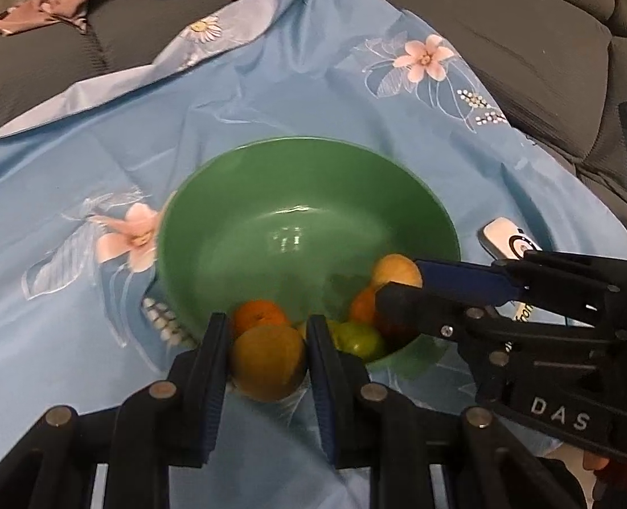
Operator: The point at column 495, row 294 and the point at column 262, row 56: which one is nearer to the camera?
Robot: the point at column 495, row 294
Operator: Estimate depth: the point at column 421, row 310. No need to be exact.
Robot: ~14 cm
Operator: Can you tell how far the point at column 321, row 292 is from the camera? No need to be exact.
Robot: ~28 cm
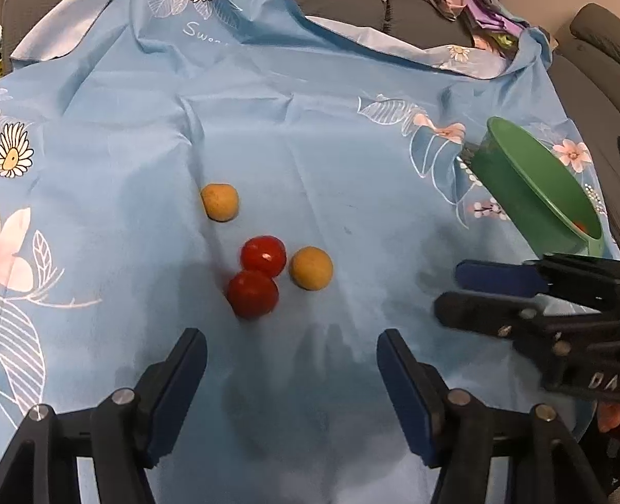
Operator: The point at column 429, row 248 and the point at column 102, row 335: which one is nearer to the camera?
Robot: the point at column 102, row 335
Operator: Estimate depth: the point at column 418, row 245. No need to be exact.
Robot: ~25 cm
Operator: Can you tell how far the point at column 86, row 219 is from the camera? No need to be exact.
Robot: ~17 cm
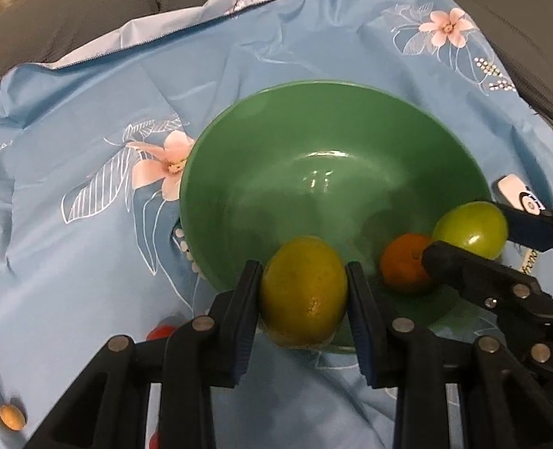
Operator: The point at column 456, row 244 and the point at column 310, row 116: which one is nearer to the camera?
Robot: the point at column 456, row 244
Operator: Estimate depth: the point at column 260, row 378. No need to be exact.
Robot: ~16 cm
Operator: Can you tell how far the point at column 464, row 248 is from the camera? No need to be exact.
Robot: ~11 cm
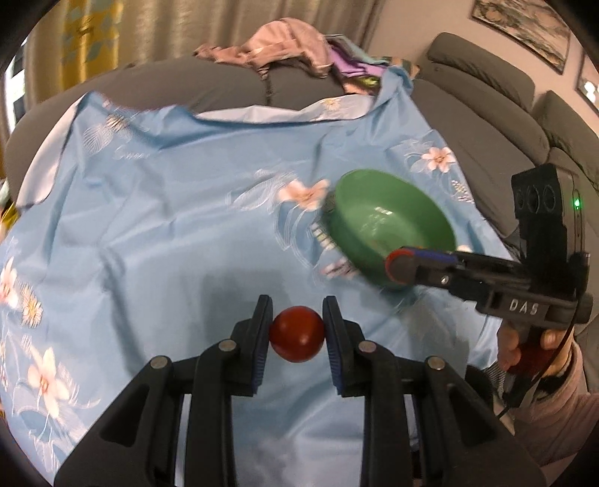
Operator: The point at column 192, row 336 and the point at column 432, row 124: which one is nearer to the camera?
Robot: the point at column 192, row 336
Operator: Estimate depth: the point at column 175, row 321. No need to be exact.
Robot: ~22 cm
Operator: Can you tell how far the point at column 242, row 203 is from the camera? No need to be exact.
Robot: ~33 cm
